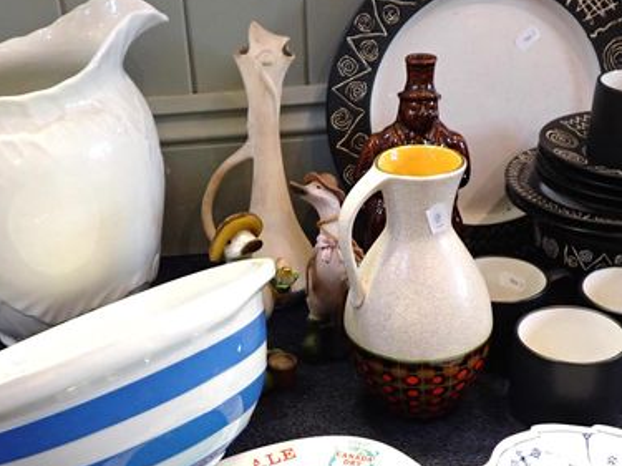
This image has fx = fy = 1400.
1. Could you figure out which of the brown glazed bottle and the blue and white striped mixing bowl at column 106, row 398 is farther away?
Farther: the brown glazed bottle
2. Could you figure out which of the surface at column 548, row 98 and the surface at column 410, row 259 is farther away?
Farther: the surface at column 548, row 98
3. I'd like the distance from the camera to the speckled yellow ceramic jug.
The depth is 41.1 inches.
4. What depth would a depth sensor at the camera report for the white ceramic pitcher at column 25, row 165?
Roughly 42.4 inches from the viewpoint.
